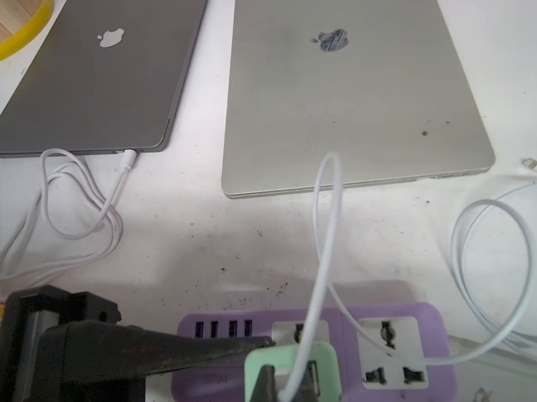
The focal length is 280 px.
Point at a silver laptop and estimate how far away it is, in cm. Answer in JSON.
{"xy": [349, 80], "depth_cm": 25.7}
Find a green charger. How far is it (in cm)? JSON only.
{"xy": [277, 356], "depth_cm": 9.4}
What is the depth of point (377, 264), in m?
0.203
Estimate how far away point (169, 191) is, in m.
0.256
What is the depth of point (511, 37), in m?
0.264
